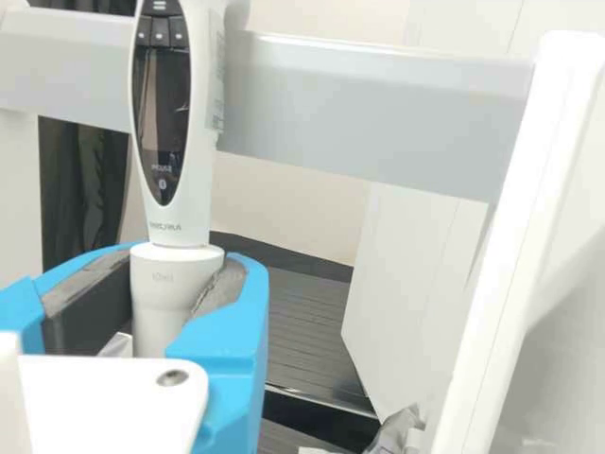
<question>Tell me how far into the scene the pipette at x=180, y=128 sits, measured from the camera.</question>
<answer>108 millimeters</answer>
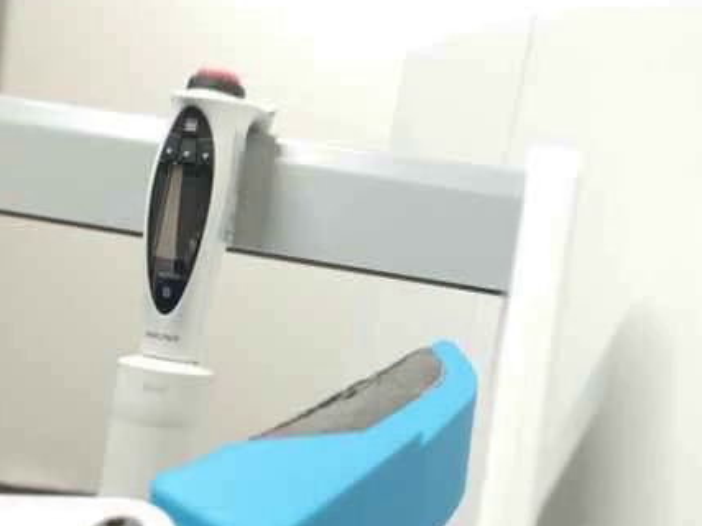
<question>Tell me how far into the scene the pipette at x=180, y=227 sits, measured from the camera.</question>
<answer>272 millimeters</answer>
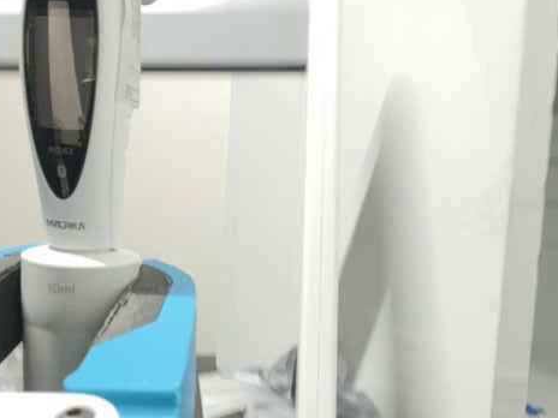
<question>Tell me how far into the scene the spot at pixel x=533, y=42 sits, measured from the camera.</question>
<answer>304 millimeters</answer>
